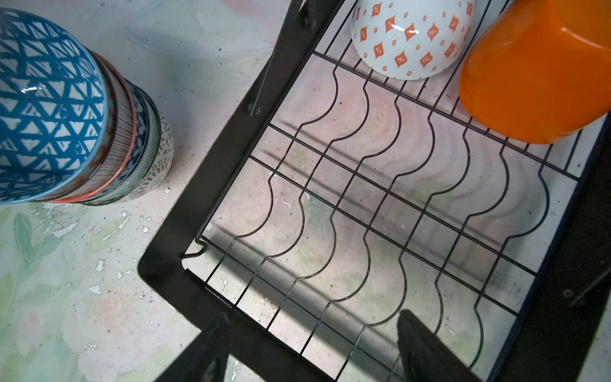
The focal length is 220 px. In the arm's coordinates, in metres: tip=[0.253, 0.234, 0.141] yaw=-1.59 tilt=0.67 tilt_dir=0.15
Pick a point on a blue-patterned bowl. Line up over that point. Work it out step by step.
Blue-patterned bowl: at (56, 129)
Where the gripper would land: (324, 278)
Gap right in the picture ≈ -0.209 m
Gap up in the picture ≈ 0.118 m
Picture right, in the arm's axes = (cos(yaw), sin(yaw)) = (cos(-1.59), sin(-1.59)) = (-0.019, -1.000)
Picture up, in the arm's axes = (-sin(yaw), cos(yaw)) = (1.000, -0.019)
Move = gap right × picture right + gap up × picture up = -0.209 × (-0.019, -1.000) + 0.118 × (1.000, -0.019) = (0.122, 0.207) m
New position = tip + move = (0.253, 0.234) + (0.122, 0.207) = (0.375, 0.441) m
Distance to move = √(0.122² + 0.207²) = 0.240 m
Lined up before the move (within 0.02 m)? 0.240 ≥ 0.02, so no
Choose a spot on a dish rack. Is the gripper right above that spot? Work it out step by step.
Dish rack: at (357, 206)
Where the gripper would land: (324, 278)
Gap right in the picture ≈ 0.035 m
Gap up in the picture ≈ 0.068 m
Picture right, in the arm's axes = (cos(yaw), sin(yaw)) = (cos(-1.59), sin(-1.59)) = (-0.019, -1.000)
Picture up, in the arm's axes = (-sin(yaw), cos(yaw)) = (1.000, -0.019)
Move = gap right × picture right + gap up × picture up = 0.035 × (-0.019, -1.000) + 0.068 × (1.000, -0.019) = (0.067, -0.036) m
New position = tip + move = (0.253, 0.234) + (0.067, -0.036) = (0.320, 0.198) m
Distance to move = √(0.067² + (-0.036)²) = 0.076 m
Lined up (within 0.02 m)? 0.076 ≥ 0.02, so no
